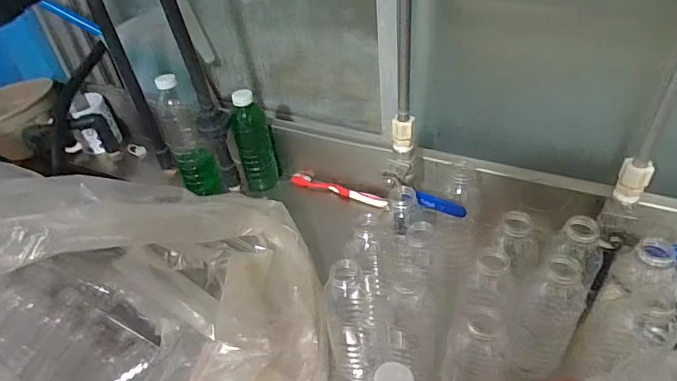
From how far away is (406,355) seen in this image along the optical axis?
50.7 cm

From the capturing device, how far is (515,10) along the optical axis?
695 mm

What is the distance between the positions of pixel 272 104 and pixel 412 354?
61.5 centimetres

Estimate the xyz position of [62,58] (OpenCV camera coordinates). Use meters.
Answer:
(-0.604, -0.289, 1.035)

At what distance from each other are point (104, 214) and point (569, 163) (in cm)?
61.7

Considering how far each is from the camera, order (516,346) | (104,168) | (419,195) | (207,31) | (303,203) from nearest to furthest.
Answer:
(516,346), (419,195), (303,203), (207,31), (104,168)

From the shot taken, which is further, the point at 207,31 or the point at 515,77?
the point at 207,31

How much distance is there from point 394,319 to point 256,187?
39.9 centimetres

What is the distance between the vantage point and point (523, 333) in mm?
493

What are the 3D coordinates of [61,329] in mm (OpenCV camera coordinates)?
(-396, 199, 678)

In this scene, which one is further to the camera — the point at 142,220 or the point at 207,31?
the point at 207,31

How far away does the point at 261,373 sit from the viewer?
0.474 m

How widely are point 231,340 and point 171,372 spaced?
16.5 cm

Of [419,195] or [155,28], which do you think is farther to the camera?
[155,28]

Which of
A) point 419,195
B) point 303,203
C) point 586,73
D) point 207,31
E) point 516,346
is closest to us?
point 516,346

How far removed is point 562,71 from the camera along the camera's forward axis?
68.8 cm

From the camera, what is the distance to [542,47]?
69.0 cm

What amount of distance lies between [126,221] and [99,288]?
0.735ft

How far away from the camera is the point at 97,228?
51.9cm

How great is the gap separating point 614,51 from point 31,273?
0.852 meters

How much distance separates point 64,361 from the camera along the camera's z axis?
0.704 meters

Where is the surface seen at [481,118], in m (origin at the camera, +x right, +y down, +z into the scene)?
(0.222, -0.112, 0.734)

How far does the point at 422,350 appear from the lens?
511mm
